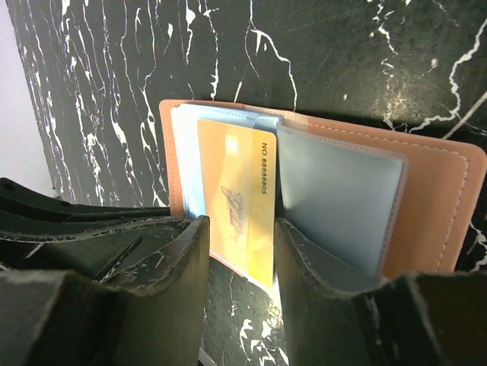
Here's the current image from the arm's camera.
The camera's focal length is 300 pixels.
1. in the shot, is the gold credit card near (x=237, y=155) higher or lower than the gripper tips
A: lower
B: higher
B: higher
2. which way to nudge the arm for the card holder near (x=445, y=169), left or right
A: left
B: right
B: right
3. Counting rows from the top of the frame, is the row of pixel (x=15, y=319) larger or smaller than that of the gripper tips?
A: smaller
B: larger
B: larger
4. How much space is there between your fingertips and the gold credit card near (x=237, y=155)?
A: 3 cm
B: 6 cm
A: 3 cm
